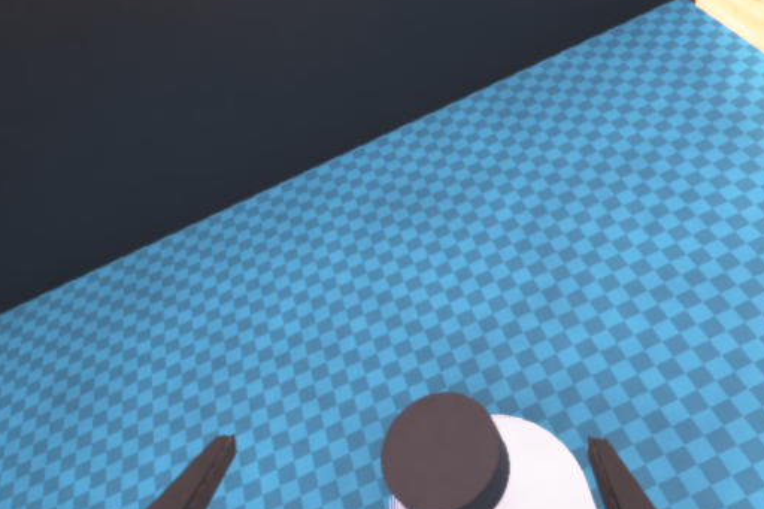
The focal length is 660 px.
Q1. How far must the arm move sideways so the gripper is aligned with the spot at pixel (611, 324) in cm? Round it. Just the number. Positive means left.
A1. -9

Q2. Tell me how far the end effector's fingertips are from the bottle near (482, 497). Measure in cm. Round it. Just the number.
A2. 2

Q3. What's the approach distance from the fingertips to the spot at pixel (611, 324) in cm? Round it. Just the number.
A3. 20

